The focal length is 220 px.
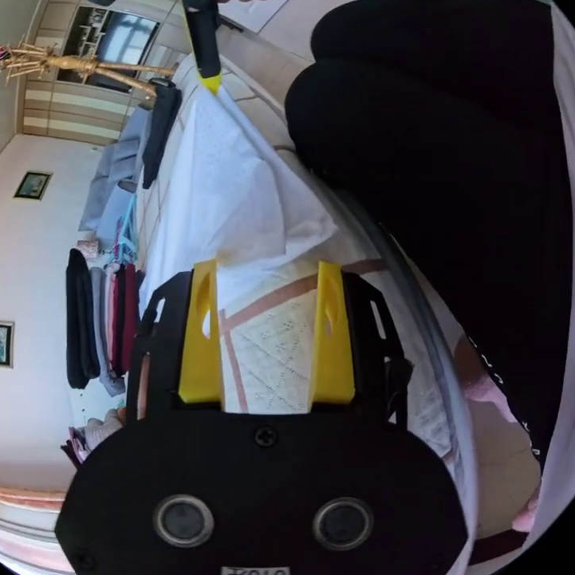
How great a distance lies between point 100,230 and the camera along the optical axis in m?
1.834

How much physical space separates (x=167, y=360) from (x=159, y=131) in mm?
702

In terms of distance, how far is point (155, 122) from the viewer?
19.33 inches

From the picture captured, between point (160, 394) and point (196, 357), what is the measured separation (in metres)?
0.018

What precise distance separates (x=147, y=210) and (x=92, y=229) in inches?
85.39

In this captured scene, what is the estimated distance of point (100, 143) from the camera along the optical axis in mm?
2348

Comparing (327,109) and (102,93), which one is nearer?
(327,109)

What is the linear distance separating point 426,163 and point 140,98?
4.080m

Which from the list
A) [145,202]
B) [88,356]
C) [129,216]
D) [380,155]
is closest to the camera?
[380,155]

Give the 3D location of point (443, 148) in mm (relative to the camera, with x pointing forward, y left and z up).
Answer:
(115, -112, 90)

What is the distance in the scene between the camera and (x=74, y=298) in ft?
1.435

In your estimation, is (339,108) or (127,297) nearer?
(339,108)

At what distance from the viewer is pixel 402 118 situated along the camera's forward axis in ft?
0.421

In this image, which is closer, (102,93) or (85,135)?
(102,93)

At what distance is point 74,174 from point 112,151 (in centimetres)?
67.8

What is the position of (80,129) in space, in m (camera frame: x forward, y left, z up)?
(1.959, 3.273, 2.500)

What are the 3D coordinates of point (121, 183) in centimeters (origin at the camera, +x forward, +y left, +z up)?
(159.0, 156.9, 97.9)

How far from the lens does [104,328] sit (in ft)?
1.624

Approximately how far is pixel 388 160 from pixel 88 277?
731 mm

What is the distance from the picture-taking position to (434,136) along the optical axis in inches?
4.59

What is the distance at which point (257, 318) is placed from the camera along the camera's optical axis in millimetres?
208

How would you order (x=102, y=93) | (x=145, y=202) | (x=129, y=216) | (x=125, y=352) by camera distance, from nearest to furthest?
(x=125, y=352) < (x=145, y=202) < (x=129, y=216) < (x=102, y=93)

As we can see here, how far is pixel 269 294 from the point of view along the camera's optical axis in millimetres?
205
